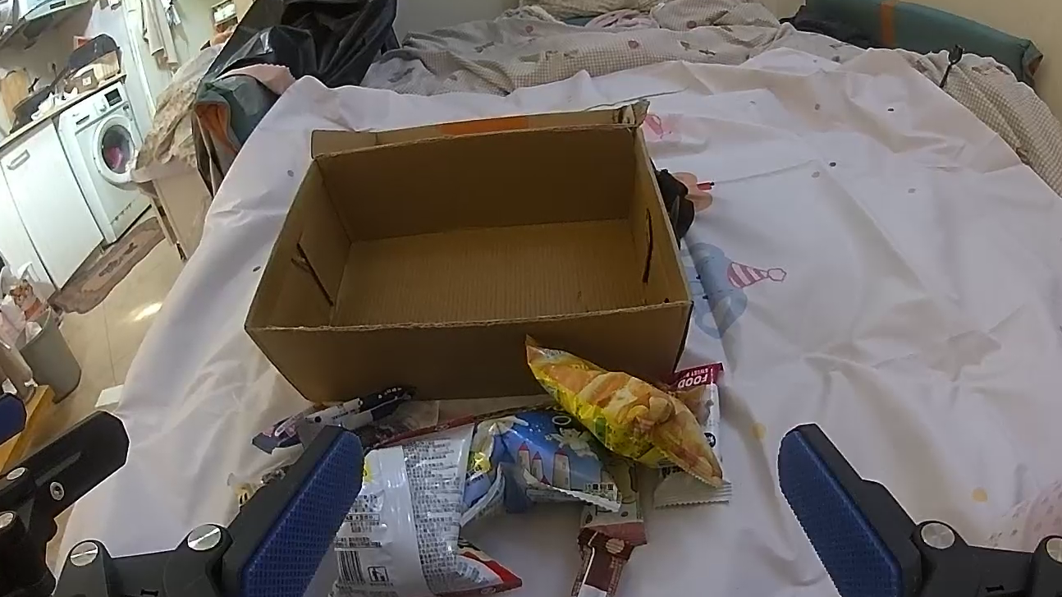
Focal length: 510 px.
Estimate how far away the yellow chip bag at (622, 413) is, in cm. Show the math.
Actual size ≈ 3.6 cm
Edge pixels: (609, 449), (636, 377)
Apparent size = √((636 − 609)² + (449 − 377)²) = 77 px
Distance from the camera = focal length × actual size / apparent size = 510 × 3.6 / 77 = 23.8 cm
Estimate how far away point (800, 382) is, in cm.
31.2
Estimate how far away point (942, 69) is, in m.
0.602
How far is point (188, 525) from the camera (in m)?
0.242
